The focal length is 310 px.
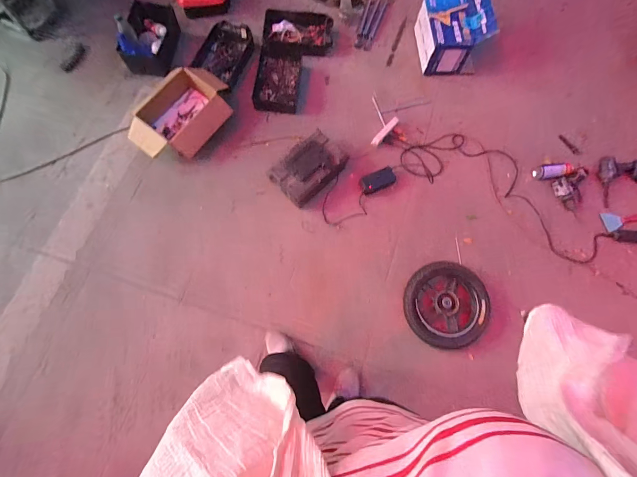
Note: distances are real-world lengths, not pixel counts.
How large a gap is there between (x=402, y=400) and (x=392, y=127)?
1240 millimetres

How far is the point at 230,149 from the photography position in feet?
5.024

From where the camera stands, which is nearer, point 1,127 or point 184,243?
point 184,243

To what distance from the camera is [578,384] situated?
0.272 metres

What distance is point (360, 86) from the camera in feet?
5.536

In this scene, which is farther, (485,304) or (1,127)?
(1,127)

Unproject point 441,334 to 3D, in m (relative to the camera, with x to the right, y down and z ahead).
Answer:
(0.502, 0.394, 1.272)

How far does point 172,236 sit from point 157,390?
2.096 ft

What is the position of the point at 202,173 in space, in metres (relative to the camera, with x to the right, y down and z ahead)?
(-0.562, -0.313, 1.503)

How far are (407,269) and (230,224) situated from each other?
0.836 m

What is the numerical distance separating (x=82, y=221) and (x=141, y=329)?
0.572m

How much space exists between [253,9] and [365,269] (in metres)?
1.709

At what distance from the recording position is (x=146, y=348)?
1.290m

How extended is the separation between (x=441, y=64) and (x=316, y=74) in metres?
0.651

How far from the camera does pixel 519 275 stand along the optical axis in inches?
57.10

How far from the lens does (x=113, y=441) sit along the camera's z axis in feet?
3.951

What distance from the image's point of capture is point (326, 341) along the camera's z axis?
130.3 centimetres

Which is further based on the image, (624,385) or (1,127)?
(1,127)

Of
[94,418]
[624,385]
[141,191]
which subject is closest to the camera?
[624,385]

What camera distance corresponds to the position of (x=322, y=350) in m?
1.291

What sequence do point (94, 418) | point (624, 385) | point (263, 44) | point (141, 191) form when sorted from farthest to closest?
1. point (263, 44)
2. point (141, 191)
3. point (94, 418)
4. point (624, 385)

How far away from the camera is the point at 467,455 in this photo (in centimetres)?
19.0

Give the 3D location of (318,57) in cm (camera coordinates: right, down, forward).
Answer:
(-0.1, -99.3, 170.4)
